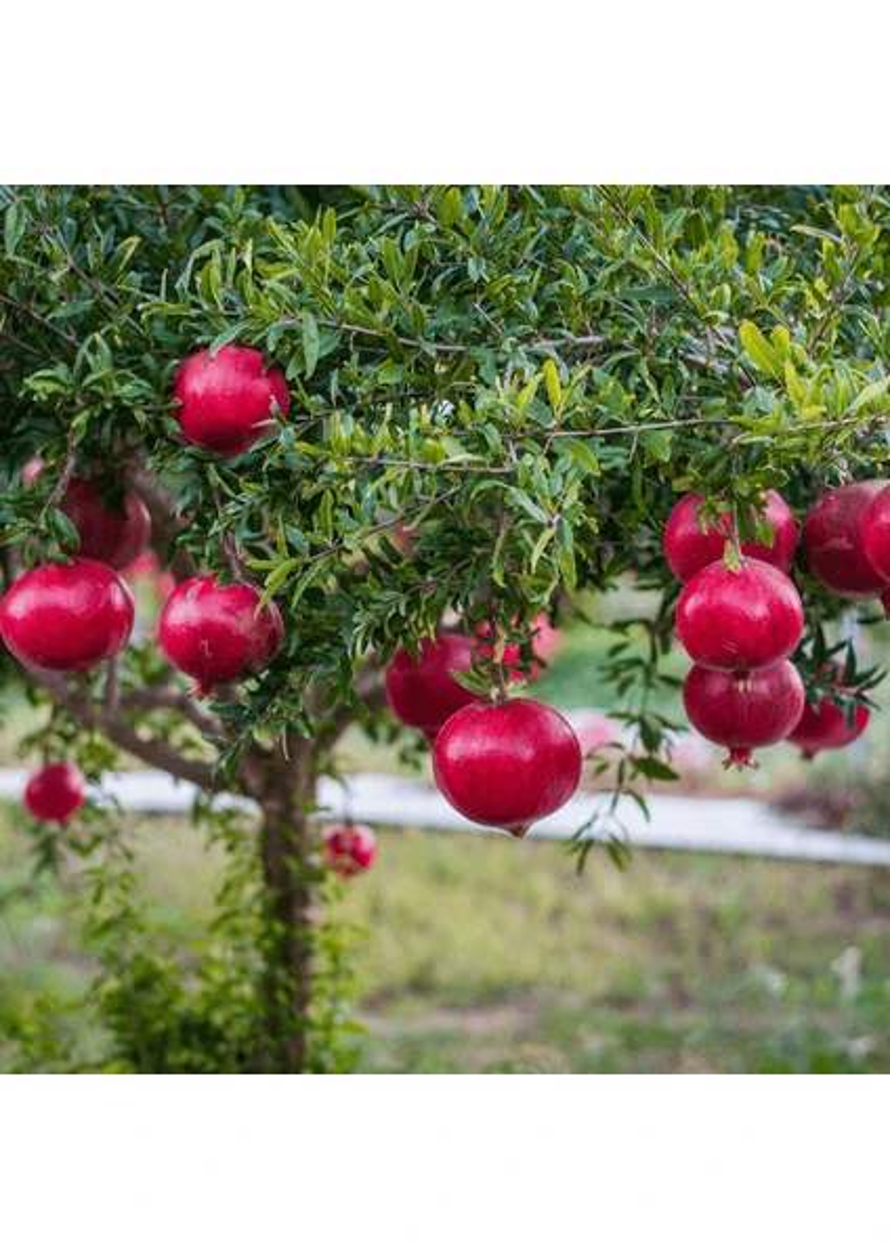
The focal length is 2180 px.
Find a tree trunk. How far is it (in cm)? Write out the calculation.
Position in the image: (288, 905)
Opposite edges: (288, 1073), (292, 737)
Size in the image = √((292 - 288)² + (1073 - 737)²) = 336 px
Real size ≈ 36.8 cm
Depth = focal length × real size / size in the image = 2180 × 36.8 / 336 = 238.8 cm
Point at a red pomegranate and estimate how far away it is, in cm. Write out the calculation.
Position in the image: (506, 762)
Opposite edges: (433, 764), (580, 762)
Size in the image = √((580 - 433)² + (764 - 762)²) = 147 px
Real size ≈ 10.1 cm
Depth = focal length × real size / size in the image = 2180 × 10.1 / 147 = 149.8 cm
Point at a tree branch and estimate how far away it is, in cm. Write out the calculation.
Position in the image: (122, 731)
Opposite edges: (24, 668), (217, 790)
Size in the image = √((217 - 24)² + (790 - 668)²) = 228 px
Real size ≈ 23.8 cm
Depth = focal length × real size / size in the image = 2180 × 23.8 / 228 = 227.6 cm
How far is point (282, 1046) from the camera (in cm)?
239.1
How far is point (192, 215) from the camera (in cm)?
169.2
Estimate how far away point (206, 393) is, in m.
1.52
